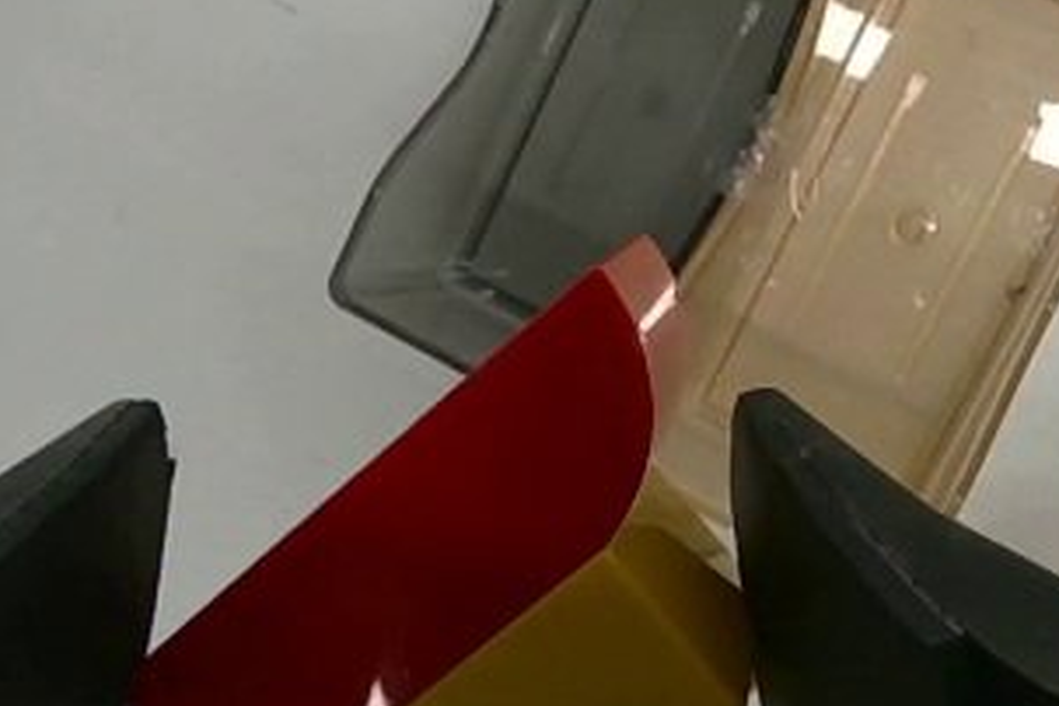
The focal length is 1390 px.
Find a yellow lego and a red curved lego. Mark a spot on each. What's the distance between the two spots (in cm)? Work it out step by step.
Yellow lego: at (606, 697), depth ≈ 12.4 cm
Red curved lego: at (512, 480), depth ≈ 12.3 cm
Difference across the image ≈ 2.2 cm
Depth difference = 12.4 - 12.3 = 0.1 cm
Total distance = sqrt(difference across the image^2 + depth difference^2) = sqrt(2.2^2 + 0.1^2) = 2.2 cm
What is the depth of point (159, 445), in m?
0.147
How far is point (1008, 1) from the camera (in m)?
0.360
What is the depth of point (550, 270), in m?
0.403
